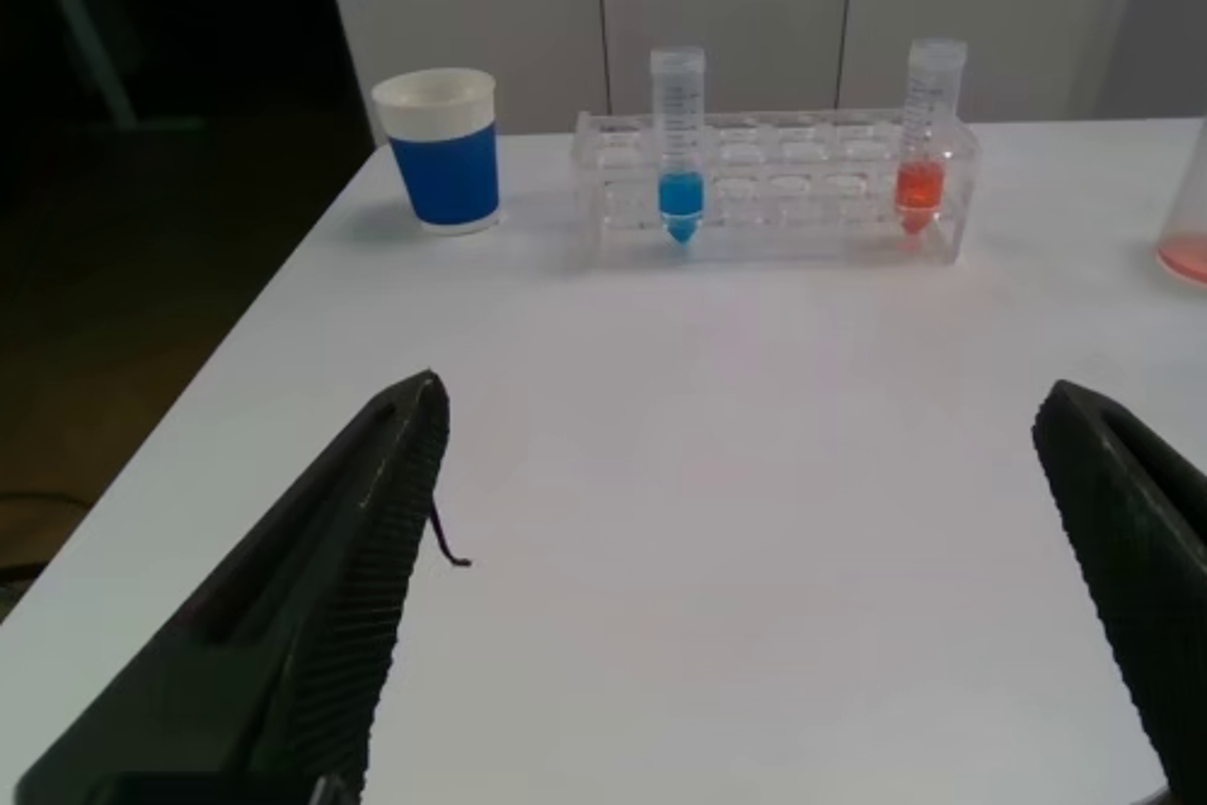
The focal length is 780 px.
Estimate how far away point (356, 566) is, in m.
0.083
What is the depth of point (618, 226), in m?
0.485
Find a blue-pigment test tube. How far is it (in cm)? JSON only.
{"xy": [673, 61], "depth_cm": 44.0}
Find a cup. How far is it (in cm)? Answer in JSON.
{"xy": [431, 102], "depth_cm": 47.5}
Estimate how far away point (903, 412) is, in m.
0.382
